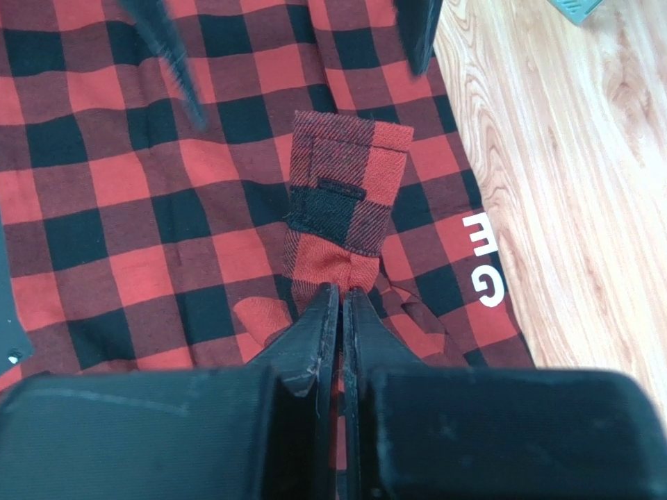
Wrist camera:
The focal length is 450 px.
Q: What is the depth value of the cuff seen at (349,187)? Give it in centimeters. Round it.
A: ~14 cm
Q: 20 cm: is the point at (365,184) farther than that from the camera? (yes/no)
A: no
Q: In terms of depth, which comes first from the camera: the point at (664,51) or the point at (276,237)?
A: the point at (276,237)
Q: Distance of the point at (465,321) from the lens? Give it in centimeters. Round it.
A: ~37 cm
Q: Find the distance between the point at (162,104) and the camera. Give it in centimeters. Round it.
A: ~37 cm
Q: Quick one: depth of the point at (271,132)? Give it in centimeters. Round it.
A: ~39 cm
